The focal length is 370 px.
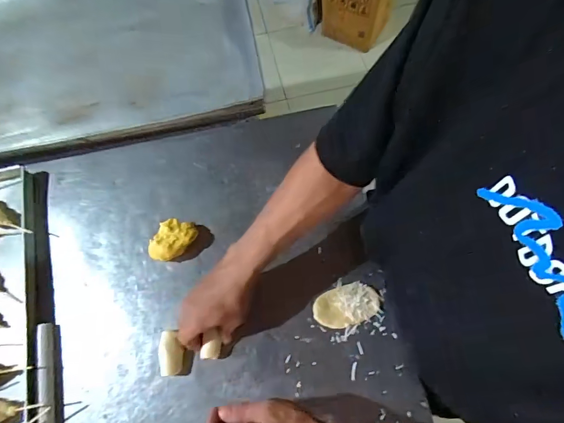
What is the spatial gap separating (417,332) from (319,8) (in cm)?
162.4

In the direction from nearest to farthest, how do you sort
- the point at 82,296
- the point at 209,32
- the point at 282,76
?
1. the point at 82,296
2. the point at 209,32
3. the point at 282,76

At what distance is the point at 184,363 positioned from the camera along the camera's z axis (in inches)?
21.08

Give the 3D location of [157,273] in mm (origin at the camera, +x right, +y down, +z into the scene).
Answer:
(-191, 95, 582)

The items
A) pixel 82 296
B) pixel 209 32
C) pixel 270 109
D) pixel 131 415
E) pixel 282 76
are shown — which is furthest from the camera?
pixel 282 76

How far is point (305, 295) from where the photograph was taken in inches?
22.17

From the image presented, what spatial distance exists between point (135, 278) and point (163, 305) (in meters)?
0.064

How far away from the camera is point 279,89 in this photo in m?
1.651

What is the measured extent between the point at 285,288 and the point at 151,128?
1.182ft

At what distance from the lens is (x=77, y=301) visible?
586 mm

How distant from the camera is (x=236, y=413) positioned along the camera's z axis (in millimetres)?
426

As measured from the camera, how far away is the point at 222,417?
425 millimetres

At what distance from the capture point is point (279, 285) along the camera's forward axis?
56.7 centimetres

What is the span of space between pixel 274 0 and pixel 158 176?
1.349 metres

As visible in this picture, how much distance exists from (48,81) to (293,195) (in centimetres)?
56.5

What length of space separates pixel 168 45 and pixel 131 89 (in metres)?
0.112

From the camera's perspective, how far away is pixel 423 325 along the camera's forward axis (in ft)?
1.739

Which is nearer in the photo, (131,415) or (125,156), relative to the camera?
(131,415)

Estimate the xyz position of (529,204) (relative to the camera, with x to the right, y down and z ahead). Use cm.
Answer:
(15.7, -0.5, 23.2)

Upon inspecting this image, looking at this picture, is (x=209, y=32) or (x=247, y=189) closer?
(x=247, y=189)

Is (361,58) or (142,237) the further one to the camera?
(361,58)

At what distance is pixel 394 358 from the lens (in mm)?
521

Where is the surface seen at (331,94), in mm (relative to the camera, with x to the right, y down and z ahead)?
(224, -526, 1668)
